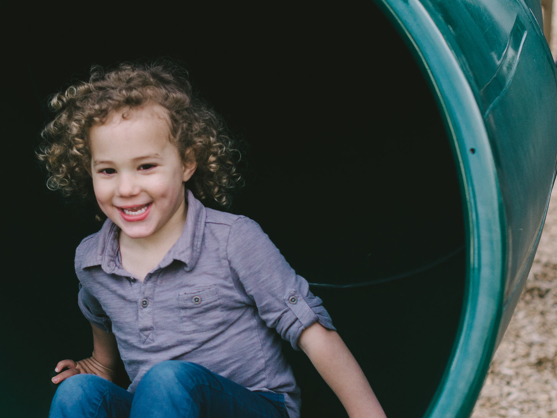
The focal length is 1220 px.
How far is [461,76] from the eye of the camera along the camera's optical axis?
1.64m

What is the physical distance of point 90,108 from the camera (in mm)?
2189

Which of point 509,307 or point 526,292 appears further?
point 526,292

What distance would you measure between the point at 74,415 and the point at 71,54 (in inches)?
39.9

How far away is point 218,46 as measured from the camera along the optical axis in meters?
2.92

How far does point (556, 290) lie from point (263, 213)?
1335 millimetres

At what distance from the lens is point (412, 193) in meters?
2.79

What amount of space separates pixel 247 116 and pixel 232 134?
16 cm

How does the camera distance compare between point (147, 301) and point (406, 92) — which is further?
point (406, 92)

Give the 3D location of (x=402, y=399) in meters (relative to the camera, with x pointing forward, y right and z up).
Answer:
(2.25, 0.22, -0.34)

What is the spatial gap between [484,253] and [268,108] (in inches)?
56.1

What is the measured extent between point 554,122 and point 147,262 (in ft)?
2.47

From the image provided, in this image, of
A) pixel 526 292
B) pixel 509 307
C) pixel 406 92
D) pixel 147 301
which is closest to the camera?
pixel 509 307

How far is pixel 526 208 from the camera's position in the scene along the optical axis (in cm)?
180

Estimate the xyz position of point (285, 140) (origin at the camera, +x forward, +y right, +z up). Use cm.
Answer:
(292, 2, 16)

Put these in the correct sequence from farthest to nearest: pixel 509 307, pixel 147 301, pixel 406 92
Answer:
pixel 406 92 → pixel 147 301 → pixel 509 307

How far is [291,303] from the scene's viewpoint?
216 cm

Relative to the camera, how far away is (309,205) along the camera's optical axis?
286cm

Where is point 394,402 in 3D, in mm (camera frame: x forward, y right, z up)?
(2260, 208, -351)

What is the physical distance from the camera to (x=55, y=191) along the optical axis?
8.73ft

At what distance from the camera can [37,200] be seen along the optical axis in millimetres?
2624

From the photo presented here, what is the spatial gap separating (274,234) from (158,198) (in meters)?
0.74
